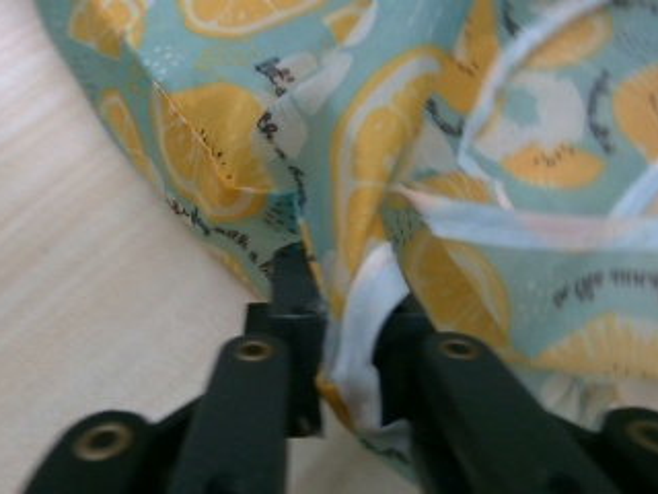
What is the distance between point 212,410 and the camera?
2.27 inches

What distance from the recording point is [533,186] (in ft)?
0.46

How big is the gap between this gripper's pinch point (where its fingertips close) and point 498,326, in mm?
46

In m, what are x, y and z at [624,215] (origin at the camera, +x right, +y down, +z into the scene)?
(0.086, -0.009, 0.137)

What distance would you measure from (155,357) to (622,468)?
4.34 inches

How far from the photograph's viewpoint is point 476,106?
0.528ft

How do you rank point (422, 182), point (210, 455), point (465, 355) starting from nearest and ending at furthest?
point (210, 455), point (465, 355), point (422, 182)

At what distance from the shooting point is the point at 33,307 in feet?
0.42

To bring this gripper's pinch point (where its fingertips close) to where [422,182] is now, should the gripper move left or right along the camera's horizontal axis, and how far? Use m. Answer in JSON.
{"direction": "right", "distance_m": 0.027}

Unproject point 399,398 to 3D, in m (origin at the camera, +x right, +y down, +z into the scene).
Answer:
(0.012, 0.027, 0.080)

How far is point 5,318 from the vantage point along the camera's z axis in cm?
12.6

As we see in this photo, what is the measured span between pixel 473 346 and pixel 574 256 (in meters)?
0.07

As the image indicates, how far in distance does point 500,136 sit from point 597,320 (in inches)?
2.65

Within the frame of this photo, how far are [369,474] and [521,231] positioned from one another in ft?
0.26

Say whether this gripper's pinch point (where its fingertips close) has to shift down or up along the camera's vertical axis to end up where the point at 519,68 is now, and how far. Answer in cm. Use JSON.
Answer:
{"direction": "up", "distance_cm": 7.3}

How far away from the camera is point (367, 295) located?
8.0 centimetres

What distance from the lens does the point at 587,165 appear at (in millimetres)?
149

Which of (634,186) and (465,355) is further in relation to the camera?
(634,186)

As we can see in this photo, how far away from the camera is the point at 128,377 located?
0.12 meters

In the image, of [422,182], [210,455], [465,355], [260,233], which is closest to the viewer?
[210,455]

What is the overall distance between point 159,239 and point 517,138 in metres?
0.12

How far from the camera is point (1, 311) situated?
0.415 ft

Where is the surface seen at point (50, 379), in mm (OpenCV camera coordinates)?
(-79, 38, 120)

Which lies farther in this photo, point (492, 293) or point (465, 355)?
point (492, 293)

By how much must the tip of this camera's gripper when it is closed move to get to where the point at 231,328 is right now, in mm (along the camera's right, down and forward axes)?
(-29, 17, 18)

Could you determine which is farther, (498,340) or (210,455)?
(498,340)

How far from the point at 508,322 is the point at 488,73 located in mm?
95
